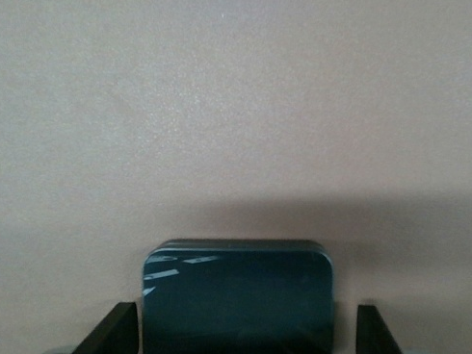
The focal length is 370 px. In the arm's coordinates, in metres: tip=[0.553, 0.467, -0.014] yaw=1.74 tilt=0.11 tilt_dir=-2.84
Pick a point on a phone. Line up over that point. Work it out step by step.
Phone: at (238, 325)
Going straight down, the gripper lands at: (250, 313)
Error right in the image ~ -0.002 m
Error up in the image ~ 0.004 m
Image right, in the arm's axes = (cos(yaw), sin(yaw)) = (cos(1.74), sin(1.74)) = (-0.168, 0.986)
Image up, in the arm's axes = (-sin(yaw), cos(yaw)) = (-0.986, -0.168)
Move = error right * image right + error up * image up = -0.002 * (-0.168, 0.986) + 0.004 * (-0.986, -0.168) = (-0.004, -0.003) m
Goal = tip + move = (0.553, 0.467) + (-0.004, -0.003) = (0.549, 0.464) m
Distance to move = sqrt((-0.004)**2 + (-0.003)**2) = 0.005 m
Lined up before the move (within 0.02 m)? 0.005 < 0.02, so yes
